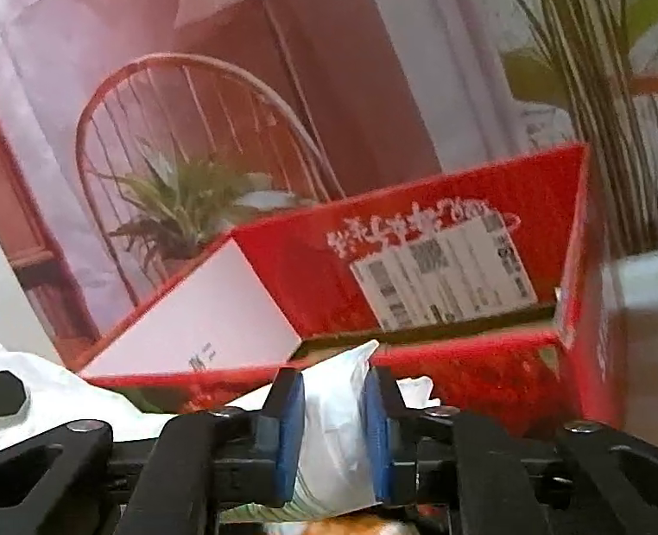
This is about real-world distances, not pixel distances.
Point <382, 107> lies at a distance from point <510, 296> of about 10 in.
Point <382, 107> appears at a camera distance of 25 in.
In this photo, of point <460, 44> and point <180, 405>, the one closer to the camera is point <180, 405>.
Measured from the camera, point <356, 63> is 24 in away.
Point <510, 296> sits 18 in from the camera.
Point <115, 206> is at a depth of 34 in.
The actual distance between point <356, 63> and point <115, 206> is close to 17 in.
